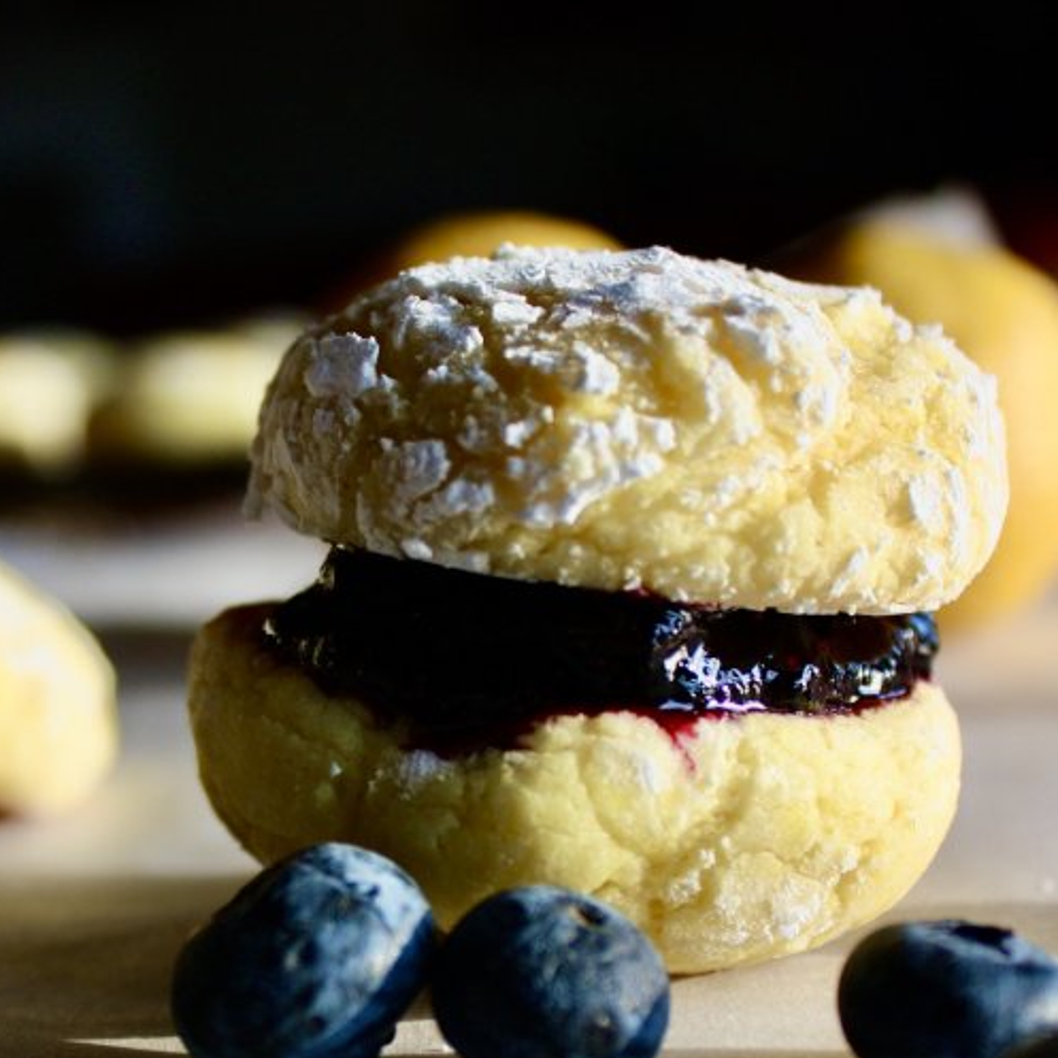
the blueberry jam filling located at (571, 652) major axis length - 0.04 meters
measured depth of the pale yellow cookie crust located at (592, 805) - 0.16 meters
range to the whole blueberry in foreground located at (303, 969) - 0.15 meters
